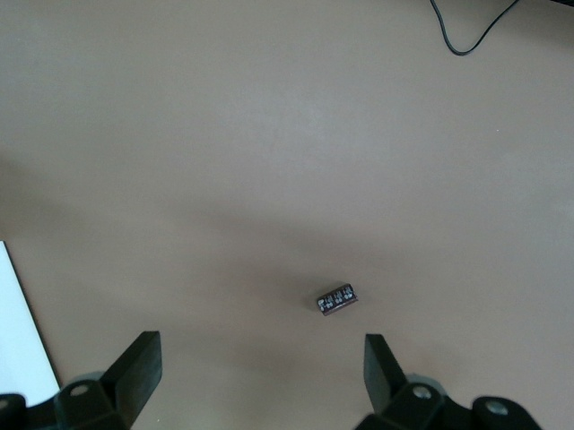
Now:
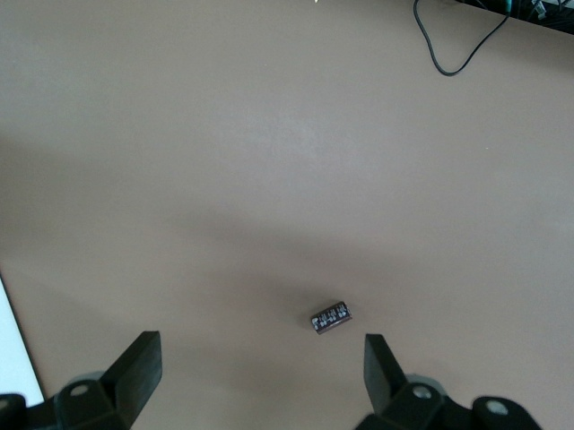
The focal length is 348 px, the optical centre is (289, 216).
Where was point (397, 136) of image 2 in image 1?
[406, 117]
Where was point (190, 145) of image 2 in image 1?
[196, 126]
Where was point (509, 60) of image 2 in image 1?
[524, 38]
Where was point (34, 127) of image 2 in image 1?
[39, 108]
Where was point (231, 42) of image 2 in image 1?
[238, 20]
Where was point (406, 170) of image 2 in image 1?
[415, 152]
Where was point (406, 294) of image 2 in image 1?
[413, 277]
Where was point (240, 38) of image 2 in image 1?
[247, 16]
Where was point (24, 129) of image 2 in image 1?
[29, 110]
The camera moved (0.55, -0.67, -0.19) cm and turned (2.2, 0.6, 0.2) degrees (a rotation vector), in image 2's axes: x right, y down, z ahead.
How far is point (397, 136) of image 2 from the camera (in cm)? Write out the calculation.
Same point in image 1: (406, 117)
Lens distortion: small
Corrected for the turn = (406, 117) rotated by (-2.2, -0.6, -0.2) degrees = (400, 131)
Disparity in y = 131 - 136 = -5 px, too small to triangulate
Depth: about 54.9 cm
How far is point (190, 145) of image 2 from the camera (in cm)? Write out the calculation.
Same point in image 1: (196, 126)
Lens distortion: small
Corrected for the turn = (196, 126) rotated by (-2.2, -0.6, -0.2) degrees = (193, 140)
Disparity in y = 140 - 145 = -5 px, too small to triangulate
Depth: about 55.9 cm
